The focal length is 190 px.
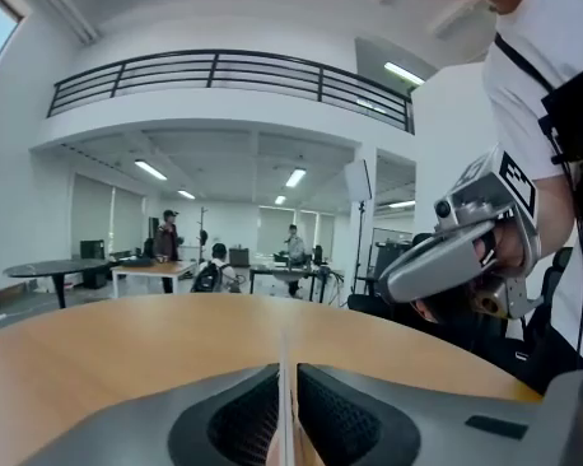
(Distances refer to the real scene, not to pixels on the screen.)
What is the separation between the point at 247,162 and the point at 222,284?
8.811 ft

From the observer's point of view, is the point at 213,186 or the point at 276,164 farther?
the point at 213,186

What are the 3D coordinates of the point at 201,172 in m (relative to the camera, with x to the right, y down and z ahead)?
(-2.070, -1.473, 4.342)

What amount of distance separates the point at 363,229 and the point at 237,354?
2246mm

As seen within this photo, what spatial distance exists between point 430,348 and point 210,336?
0.436m

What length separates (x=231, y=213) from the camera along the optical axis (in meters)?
5.392

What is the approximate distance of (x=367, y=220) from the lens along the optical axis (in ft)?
7.529

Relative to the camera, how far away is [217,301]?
1.567 ft

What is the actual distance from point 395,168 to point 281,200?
2840 millimetres

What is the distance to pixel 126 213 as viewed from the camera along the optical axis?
177.63 inches

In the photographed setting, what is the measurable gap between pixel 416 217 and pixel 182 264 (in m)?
3.559

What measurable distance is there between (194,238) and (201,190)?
138.6 centimetres

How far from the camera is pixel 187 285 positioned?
382.2 cm

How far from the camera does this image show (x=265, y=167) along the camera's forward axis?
13.096ft

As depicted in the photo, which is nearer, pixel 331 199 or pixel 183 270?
pixel 183 270

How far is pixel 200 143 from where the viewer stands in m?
3.011

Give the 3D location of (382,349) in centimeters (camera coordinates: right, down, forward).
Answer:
(17.3, 21.0, 29.6)

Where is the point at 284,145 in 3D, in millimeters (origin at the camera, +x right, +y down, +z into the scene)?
(-112, -1432, 3138)

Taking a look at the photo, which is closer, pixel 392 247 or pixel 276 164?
pixel 392 247

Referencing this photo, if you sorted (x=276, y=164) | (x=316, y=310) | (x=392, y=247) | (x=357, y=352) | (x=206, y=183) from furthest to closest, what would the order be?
1. (x=206, y=183)
2. (x=276, y=164)
3. (x=392, y=247)
4. (x=316, y=310)
5. (x=357, y=352)

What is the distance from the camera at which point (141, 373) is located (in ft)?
0.578

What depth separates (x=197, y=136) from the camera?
2.805 meters

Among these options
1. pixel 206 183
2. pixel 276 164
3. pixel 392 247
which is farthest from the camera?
pixel 206 183
